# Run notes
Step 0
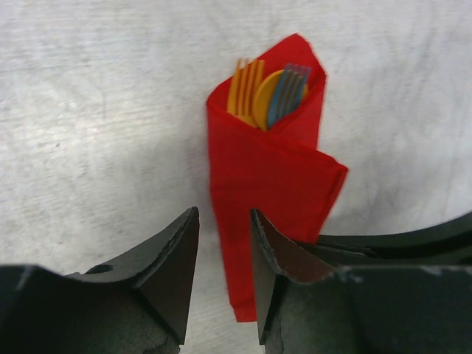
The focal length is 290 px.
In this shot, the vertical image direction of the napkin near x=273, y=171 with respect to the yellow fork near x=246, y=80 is down.
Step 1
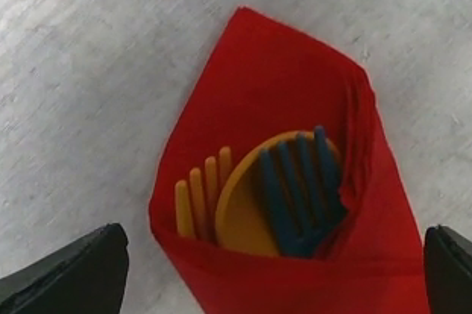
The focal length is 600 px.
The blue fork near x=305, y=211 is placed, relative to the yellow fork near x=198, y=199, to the right in this shot.
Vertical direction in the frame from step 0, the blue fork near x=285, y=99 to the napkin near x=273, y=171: down.
